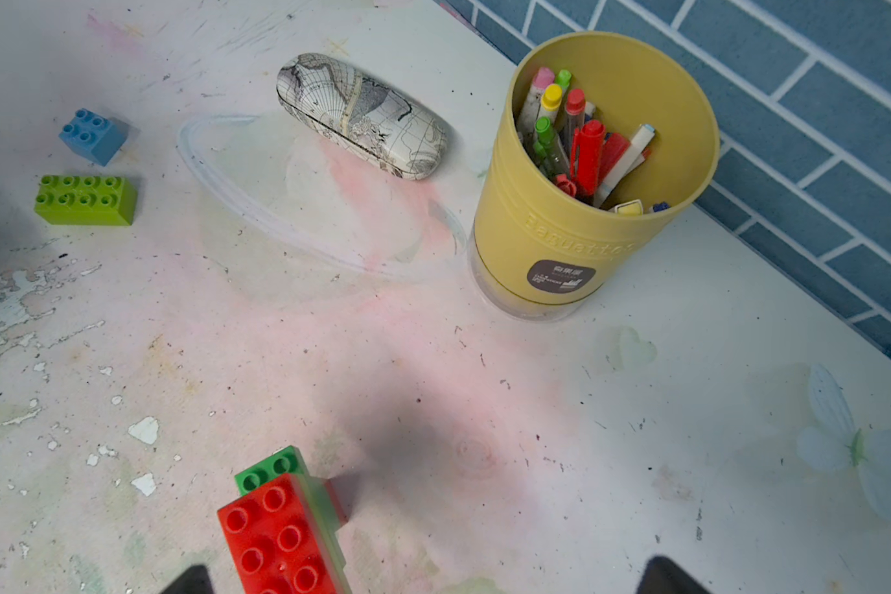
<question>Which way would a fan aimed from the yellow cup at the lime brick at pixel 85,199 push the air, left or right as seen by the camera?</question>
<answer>left</answer>
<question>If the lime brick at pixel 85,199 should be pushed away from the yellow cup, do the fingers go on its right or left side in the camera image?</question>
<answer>right</answer>
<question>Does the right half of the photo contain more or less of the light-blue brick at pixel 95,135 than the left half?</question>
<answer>less</answer>
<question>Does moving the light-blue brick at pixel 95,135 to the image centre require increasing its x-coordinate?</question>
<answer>yes</answer>
